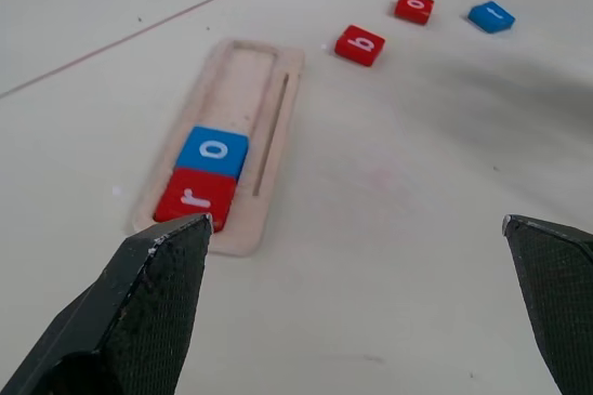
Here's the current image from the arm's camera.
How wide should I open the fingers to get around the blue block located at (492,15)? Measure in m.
It measures about 0.033 meters.

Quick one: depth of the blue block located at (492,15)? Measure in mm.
It's 355 millimeters away.

